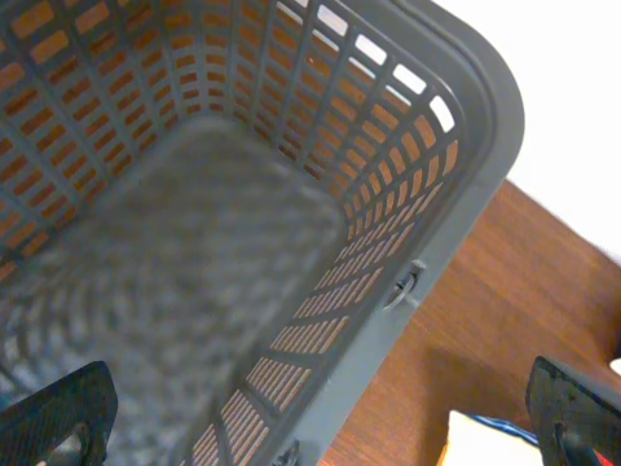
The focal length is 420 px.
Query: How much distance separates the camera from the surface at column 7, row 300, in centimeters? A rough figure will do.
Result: About 40 cm.
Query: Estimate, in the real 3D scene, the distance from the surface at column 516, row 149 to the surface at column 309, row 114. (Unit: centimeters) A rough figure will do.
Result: About 21 cm, straight-line.
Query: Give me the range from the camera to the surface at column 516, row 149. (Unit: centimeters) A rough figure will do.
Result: Somewhere near 25 cm.
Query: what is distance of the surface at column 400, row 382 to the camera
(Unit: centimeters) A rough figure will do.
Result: I'd say 47 cm.
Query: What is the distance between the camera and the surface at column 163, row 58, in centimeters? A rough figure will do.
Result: 39 cm, roughly.
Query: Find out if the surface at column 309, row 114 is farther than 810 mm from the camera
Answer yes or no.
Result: no
